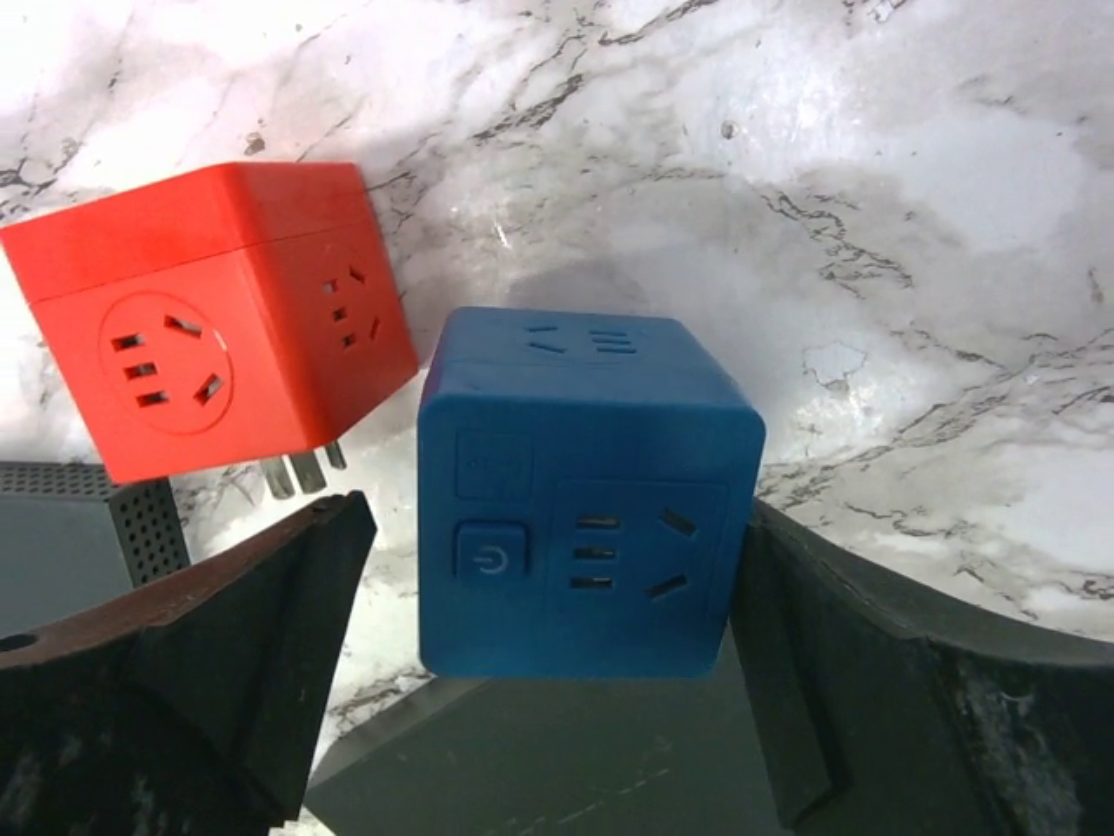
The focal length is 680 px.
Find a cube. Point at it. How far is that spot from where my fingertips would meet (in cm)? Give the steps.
Where the fingertips would meet: at (535, 512), depth ≈ 14.9 cm
Cube: at (589, 444), depth ≈ 11.2 cm
Ahead = object depth − fingertip depth = 11.2 − 14.9 = -3.7 cm
Right of the fingertips ≈ 1.0 cm
Down from the fingertips ≈ -1.6 cm
Straight-line distance = √(ahead² + right² + down²) = √((-3.7)² + 1.0² + (-1.6)²) = 4.2 cm
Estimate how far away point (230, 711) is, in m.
0.093
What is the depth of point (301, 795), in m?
0.119
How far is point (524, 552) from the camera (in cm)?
11.7
